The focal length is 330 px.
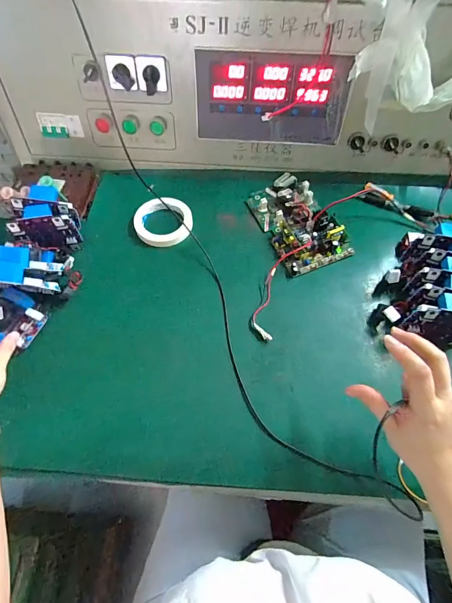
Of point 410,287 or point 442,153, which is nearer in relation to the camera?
point 410,287

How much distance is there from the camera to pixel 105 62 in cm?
52.3

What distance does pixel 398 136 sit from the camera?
1.927 ft

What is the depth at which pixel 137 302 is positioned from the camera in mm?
570

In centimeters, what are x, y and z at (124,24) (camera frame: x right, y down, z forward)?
(-15.4, -42.1, 48.9)

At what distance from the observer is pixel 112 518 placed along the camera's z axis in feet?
3.23

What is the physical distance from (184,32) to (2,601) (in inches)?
29.26

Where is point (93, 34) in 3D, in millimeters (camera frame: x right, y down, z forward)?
(-203, -410, 494)

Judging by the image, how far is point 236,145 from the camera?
617 millimetres

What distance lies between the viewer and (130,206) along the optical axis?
0.63 metres

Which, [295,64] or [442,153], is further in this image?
[442,153]

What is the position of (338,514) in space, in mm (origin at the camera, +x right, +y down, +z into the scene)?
(183, 347, 544)

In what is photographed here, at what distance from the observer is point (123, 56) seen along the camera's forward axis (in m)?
0.52

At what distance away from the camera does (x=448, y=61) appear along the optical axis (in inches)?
18.55

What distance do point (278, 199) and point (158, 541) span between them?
63.0 centimetres

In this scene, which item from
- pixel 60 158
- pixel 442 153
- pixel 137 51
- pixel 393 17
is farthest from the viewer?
pixel 60 158

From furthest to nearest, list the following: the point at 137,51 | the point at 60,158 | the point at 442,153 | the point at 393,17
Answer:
the point at 60,158
the point at 442,153
the point at 137,51
the point at 393,17

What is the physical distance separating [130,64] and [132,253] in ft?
1.01

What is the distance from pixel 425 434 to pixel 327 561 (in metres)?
0.15

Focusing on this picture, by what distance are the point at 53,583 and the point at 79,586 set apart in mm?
132

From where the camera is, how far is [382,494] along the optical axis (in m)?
0.41

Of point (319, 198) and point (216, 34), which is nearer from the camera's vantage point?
point (216, 34)

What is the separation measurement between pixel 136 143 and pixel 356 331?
1.724ft
